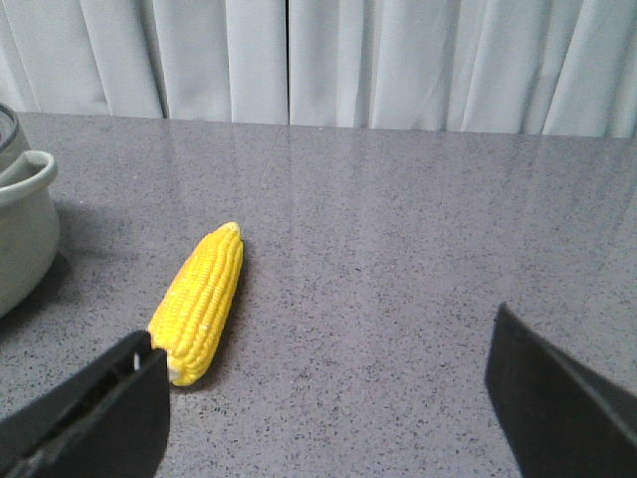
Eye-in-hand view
- depth at the surface at (x=354, y=40) (cm): 69.1
- depth difference (the surface at (x=24, y=207) farther than the surface at (x=129, y=371)) (cm): 28.4
- the surface at (x=252, y=82) camera range (cm): 74.1
